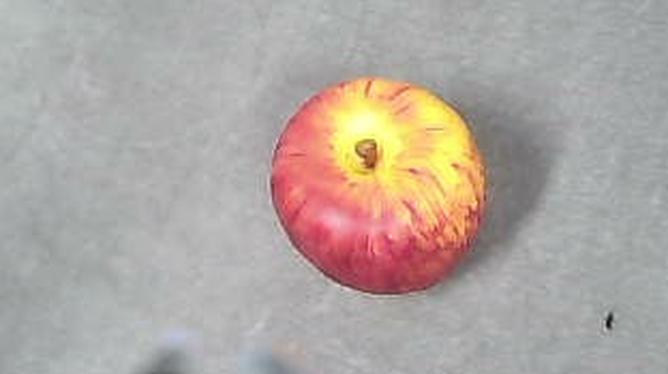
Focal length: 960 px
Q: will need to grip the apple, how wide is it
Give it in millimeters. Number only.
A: 70
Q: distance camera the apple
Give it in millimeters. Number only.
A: 307
